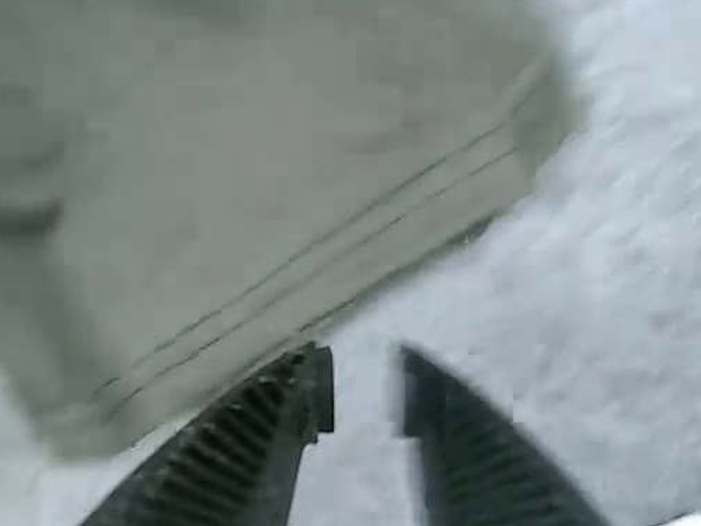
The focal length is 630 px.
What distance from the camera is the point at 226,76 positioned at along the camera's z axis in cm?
18.2

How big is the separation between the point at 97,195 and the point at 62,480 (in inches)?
4.11

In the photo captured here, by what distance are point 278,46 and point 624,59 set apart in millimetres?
99

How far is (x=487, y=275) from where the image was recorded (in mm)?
205

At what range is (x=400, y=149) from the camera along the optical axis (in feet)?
0.62

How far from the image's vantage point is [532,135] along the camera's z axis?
7.48 inches

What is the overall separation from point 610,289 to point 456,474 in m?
0.14

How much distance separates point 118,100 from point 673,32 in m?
0.16

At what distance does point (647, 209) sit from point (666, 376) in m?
0.06

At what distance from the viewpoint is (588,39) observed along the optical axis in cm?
18.2

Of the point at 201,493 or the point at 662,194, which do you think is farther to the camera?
the point at 662,194

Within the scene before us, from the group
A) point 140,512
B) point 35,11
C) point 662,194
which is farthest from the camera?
point 662,194

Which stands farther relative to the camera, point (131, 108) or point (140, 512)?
point (131, 108)

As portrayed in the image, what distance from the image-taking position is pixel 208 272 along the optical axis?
20.1 cm

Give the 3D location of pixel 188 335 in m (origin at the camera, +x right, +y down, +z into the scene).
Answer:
(-0.052, 0.024, 0.208)

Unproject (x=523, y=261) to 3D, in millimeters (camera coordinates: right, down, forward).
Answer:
(56, 0, 204)

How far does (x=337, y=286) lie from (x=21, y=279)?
97 millimetres

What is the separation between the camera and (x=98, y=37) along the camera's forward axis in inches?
7.03

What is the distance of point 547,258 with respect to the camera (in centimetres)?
20.4

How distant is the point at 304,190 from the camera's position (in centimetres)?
19.3

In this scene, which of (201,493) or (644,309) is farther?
(644,309)

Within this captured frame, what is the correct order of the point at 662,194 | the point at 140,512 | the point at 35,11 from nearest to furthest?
the point at 140,512, the point at 35,11, the point at 662,194

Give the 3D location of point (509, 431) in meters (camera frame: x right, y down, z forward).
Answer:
(0.027, 0.028, 0.106)
